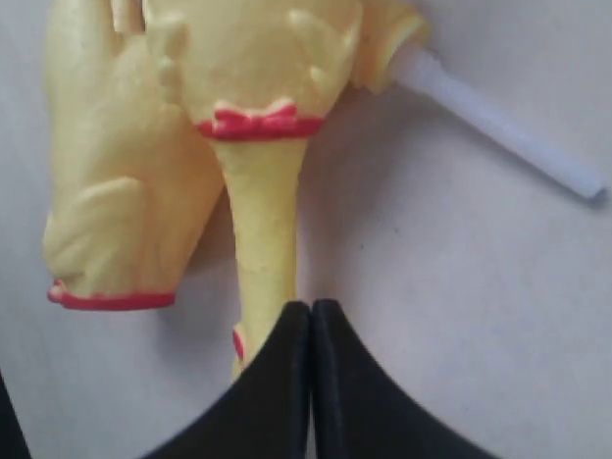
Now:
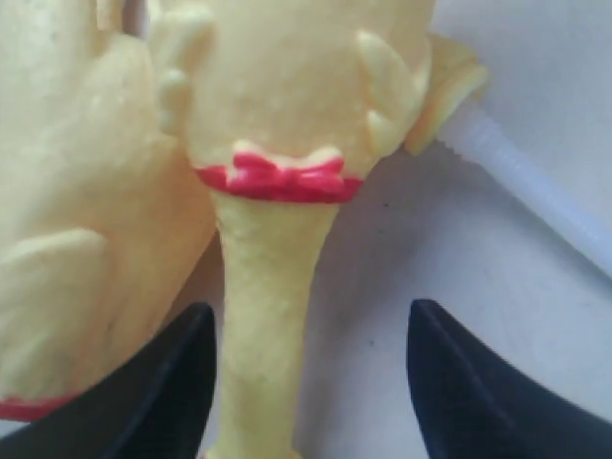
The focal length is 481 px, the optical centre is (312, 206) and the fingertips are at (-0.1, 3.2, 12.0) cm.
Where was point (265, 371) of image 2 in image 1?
[266, 264]
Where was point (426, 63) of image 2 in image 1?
[355, 23]
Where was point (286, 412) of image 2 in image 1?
[286, 291]
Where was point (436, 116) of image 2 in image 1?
[380, 61]
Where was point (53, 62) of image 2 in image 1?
[86, 63]
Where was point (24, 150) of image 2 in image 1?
[77, 126]
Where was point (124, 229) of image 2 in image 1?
[155, 175]
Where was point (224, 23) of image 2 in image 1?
[193, 21]
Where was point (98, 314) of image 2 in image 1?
[146, 236]
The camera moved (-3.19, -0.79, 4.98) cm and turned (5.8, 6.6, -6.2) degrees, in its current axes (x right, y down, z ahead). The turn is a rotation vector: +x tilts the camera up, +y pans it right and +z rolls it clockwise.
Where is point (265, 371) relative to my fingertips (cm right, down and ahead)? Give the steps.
In image 1: (266, 264)
Lens distortion: small
With the camera's turn undone = (266, 264) rotated by (-5.8, -6.6, 6.2) degrees = (199, 307)
Parallax in x = 199 - 265 = -66 px
Pixels from centre = 199 - 312 = -113 px
Depth = (focal length * move right - pixels from centre * move ahead) / parallax = (481 * (-3.19) - (-113) * 4.98) / (-66) = (-1534.39 - (-562.74)) / (-66) = -971.65 / (-66) = 14.7 cm
Right of the camera = (x - centre x) * depth / focal length = (265 - 312) * 14.7 / 481 = -1.4 cm
Down from the camera = (y - centre y) * depth / focal length = (371 - 206) * 14.7 / 481 = 5.0 cm
From the fingertips = (right, down, depth) - fingertips = (-1.4, 5.0, 14.7) - (-0.1, 3.2, 12.0) = (-1.3, 1.8, 2.7) cm
Between the fingers? no
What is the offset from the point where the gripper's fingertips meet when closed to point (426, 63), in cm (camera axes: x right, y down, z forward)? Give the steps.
In image 1: (355, 23)
Lens distortion: small
With the camera's turn undone = (355, 23) rotated by (-5.8, -6.6, 6.2) degrees = (315, 80)
Parallax in x = 315 - 426 = -111 px
Pixels from centre = 315 - 312 = 3 px
Depth = (focal length * move right - pixels from centre * move ahead) / parallax = (481 * (-3.19) - 3 * 4.98) / (-111) = (-1534.39 - 14.94) / (-111) = -1549.33 / (-111) = 14.0 cm
Right of the camera = (x - centre x) * depth / focal length = (426 - 312) * 14.0 / 481 = 3.3 cm
Down from the camera = (y - centre y) * depth / focal length = (63 - 206) * 14.0 / 481 = -4.2 cm
From the fingertips = (right, down, depth) - fingertips = (3.3, -4.2, 14.0) - (-0.1, 3.2, 12.0) = (3.4, -7.4, 2.0) cm
Between the fingers? no
